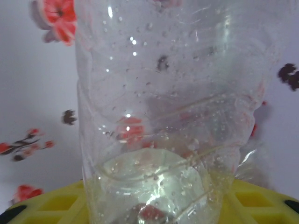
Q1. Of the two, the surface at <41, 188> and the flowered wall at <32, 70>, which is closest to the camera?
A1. Pretty sure it's the flowered wall at <32, 70>.

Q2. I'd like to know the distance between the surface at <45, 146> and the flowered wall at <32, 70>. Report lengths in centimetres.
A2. My estimate is 19.3 cm.

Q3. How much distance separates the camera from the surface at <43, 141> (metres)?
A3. 0.447 m from the camera.

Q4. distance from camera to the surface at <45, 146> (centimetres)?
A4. About 45.4 cm from the camera.

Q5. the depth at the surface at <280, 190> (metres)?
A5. The surface at <280, 190> sits about 0.456 m away.

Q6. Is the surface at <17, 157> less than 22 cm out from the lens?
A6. no

